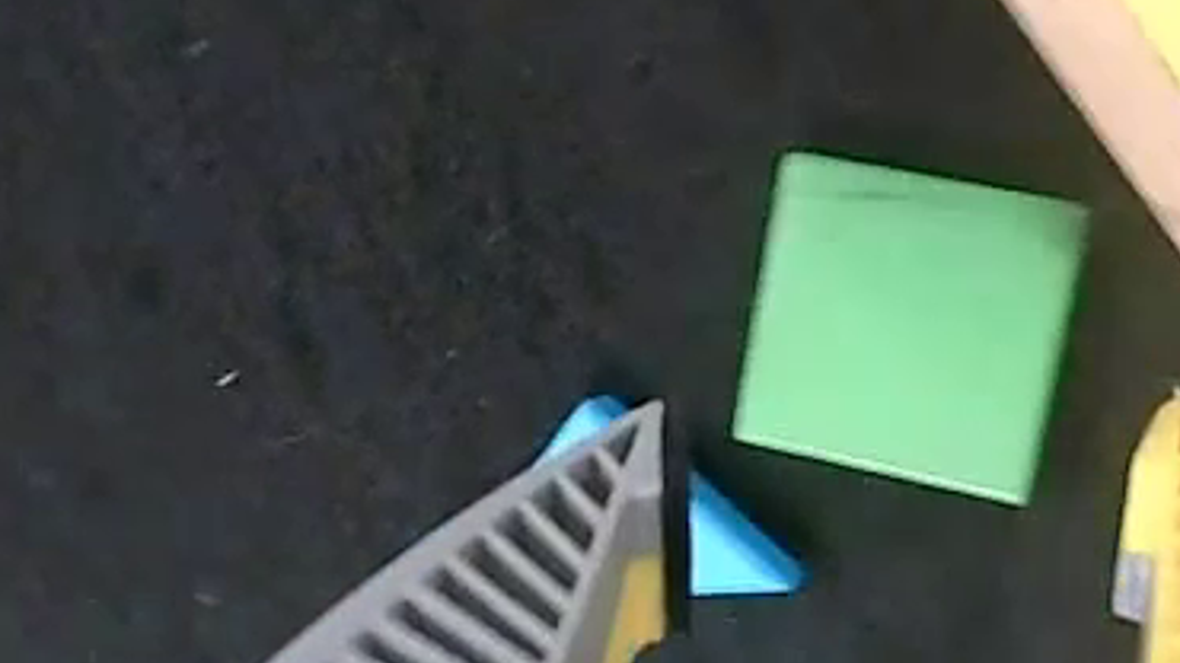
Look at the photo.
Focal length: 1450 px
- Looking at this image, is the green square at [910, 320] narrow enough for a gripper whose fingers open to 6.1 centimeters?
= Yes.
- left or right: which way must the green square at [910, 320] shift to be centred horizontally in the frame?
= left
